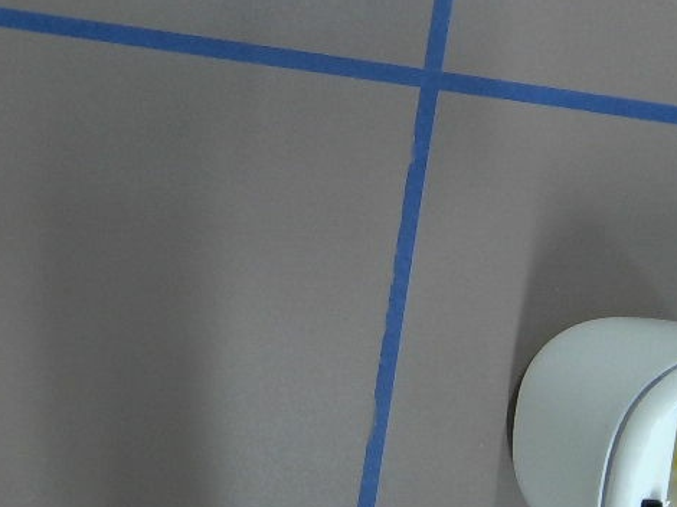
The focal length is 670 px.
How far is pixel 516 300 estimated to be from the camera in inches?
14.96

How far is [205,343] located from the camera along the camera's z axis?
1.207ft

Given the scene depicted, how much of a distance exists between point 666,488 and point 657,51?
240mm

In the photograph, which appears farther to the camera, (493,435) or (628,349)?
(493,435)

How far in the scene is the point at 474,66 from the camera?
14.64 inches

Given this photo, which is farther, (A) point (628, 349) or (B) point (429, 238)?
(B) point (429, 238)

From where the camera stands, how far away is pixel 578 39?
0.376 metres

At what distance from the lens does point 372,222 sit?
37.2 centimetres

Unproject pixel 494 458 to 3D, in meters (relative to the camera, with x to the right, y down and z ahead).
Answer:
(0.090, 0.118, 0.383)

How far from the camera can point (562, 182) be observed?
1.243ft

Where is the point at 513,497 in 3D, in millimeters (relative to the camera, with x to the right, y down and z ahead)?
(101, 141, 385)

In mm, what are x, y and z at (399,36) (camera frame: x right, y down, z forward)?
(33, -117, 368)

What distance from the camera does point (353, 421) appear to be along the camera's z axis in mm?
376

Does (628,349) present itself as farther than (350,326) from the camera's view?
No

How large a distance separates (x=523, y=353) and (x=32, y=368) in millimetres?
276

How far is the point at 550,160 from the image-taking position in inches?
14.87

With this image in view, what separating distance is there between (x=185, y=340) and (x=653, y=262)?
0.877ft

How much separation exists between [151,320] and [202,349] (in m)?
0.032

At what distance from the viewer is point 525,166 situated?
1.236 ft

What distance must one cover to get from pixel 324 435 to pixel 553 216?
7.01 inches

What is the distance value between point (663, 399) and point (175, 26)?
0.962 feet
